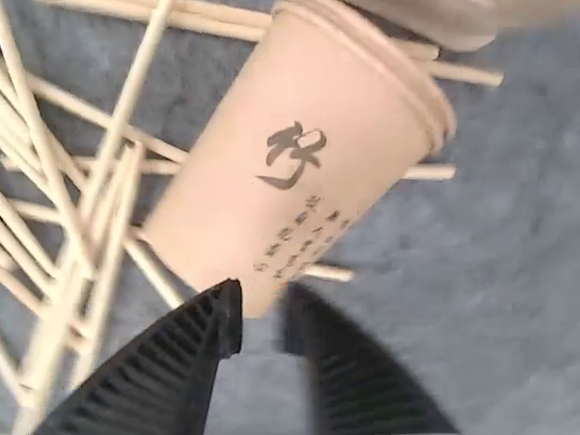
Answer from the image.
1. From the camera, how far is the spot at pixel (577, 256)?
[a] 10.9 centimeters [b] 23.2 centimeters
b
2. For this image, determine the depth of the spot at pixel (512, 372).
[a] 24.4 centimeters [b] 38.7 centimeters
a
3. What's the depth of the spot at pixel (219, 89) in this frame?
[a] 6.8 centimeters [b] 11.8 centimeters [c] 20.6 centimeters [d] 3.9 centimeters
c
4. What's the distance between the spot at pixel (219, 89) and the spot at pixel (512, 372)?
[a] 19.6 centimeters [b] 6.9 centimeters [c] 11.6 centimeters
a
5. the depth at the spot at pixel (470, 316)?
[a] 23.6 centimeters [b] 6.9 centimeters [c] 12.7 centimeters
a
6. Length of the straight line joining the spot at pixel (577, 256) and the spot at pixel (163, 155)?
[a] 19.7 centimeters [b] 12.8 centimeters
a
